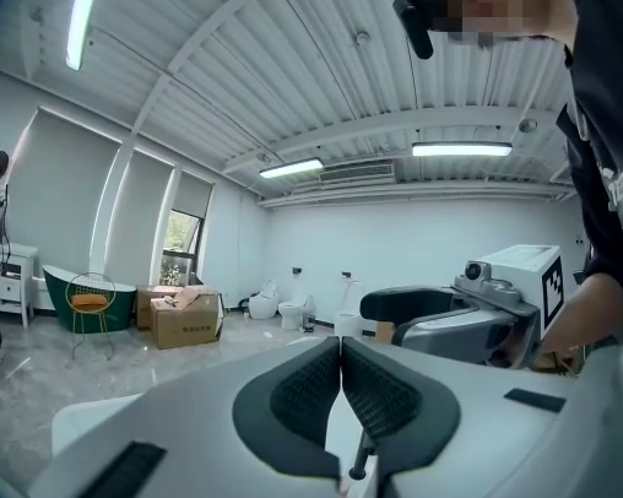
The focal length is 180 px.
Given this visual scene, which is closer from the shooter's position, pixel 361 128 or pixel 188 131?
pixel 361 128

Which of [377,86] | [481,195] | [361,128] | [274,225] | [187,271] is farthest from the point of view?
[274,225]

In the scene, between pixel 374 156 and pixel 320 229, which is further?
pixel 320 229

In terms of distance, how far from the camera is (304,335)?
2926 millimetres

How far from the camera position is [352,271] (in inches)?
129.92

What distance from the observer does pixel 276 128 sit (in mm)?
2217

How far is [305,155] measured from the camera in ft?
9.146

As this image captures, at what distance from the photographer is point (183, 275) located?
3.226 meters

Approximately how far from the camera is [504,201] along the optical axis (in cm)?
206.7

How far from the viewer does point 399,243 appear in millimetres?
2946

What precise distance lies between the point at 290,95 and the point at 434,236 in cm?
289.4

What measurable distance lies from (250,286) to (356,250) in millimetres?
2462

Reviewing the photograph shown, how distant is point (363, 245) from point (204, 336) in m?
2.802

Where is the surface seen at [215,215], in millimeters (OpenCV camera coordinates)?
(-1887, -643, 3452)

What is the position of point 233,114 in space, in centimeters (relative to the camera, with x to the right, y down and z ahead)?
(-103.7, -168.6, 199.7)

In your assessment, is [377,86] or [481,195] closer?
[377,86]

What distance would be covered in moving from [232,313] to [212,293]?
65.08 inches

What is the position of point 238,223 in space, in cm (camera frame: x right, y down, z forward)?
(-155.9, -52.6, 386.5)

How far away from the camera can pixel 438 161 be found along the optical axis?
224.9 cm

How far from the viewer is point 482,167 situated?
201.8 cm

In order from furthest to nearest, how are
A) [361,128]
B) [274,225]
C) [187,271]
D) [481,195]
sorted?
[274,225], [187,271], [481,195], [361,128]

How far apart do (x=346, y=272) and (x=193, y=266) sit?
9.605ft

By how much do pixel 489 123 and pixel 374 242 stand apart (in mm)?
2434
